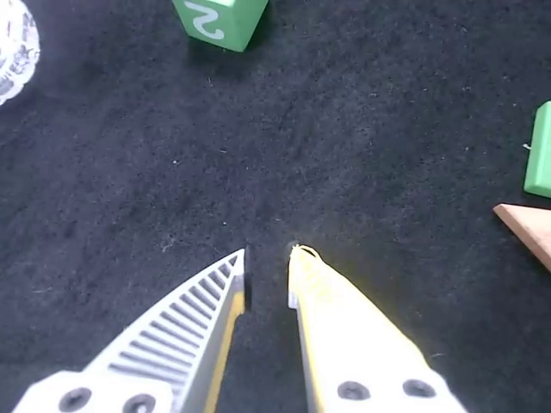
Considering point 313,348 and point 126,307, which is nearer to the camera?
point 313,348

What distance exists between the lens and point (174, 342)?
88 mm

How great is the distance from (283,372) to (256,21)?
0.139 meters

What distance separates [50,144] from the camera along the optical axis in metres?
0.163

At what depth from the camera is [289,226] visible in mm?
148

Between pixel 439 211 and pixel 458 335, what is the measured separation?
43 millimetres

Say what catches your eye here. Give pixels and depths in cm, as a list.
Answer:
- green block (219,17): 14.8 cm

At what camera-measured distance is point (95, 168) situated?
0.523 feet

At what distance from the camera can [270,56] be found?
0.538ft

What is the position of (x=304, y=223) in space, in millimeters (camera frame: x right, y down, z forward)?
(14, 8, 148)

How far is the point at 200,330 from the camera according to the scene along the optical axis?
0.303 feet

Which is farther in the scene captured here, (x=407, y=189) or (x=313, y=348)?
(x=407, y=189)

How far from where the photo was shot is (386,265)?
0.466 feet

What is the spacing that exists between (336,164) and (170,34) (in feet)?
0.301

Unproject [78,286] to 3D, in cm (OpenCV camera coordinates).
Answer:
(-7.1, 3.2, 14.9)

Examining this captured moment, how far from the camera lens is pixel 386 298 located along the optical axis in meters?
0.139

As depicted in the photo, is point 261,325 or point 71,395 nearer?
point 71,395

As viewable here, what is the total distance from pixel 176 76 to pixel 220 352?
0.116 meters
